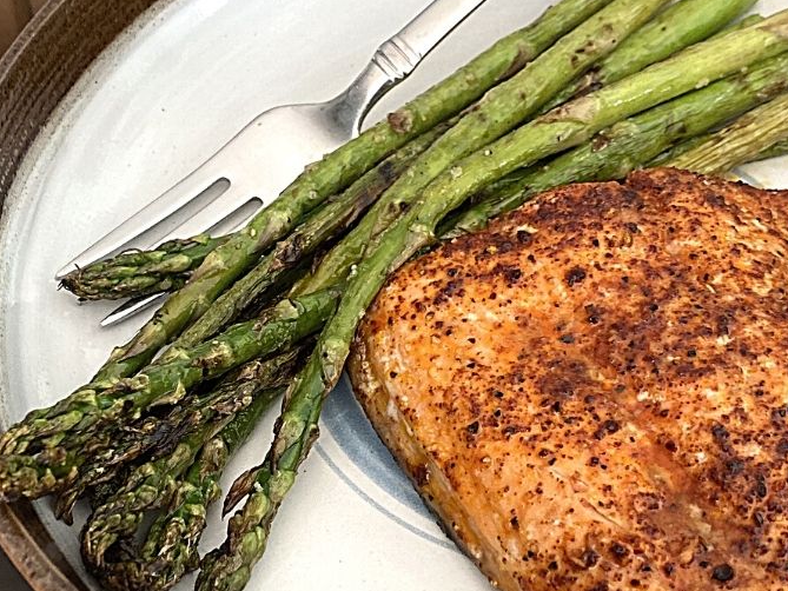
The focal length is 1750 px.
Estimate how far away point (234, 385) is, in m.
0.35
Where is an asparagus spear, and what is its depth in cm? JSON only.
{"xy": [422, 230], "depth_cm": 36.5}
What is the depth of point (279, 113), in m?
0.40
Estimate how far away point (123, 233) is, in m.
0.38
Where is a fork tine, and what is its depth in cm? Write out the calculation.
Pixel: (150, 217)
Opposite edges: (57, 277), (219, 174)
Size in pixels = √((219 - 57)² + (277 - 174)²) = 192 px
True size ≈ 4.2 cm
Distance = focal length · true size / size in pixels = 1750 · 4.2 / 192 = 38.3 cm
